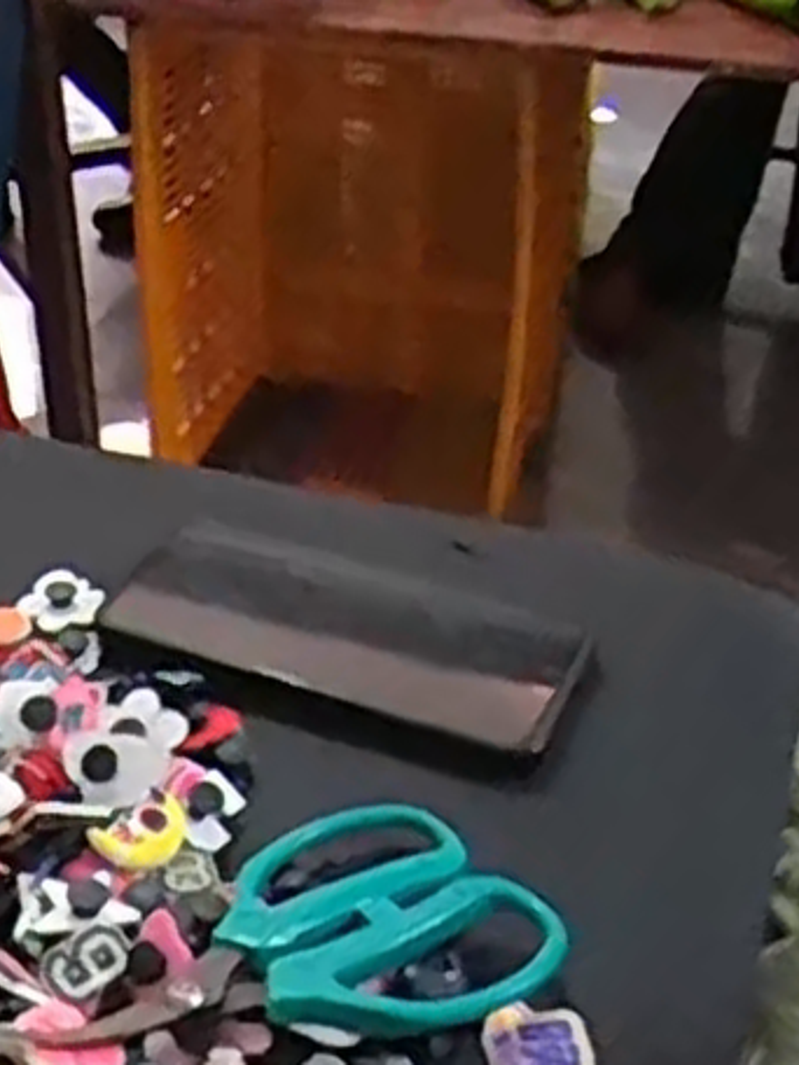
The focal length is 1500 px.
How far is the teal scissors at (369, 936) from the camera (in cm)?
40.1
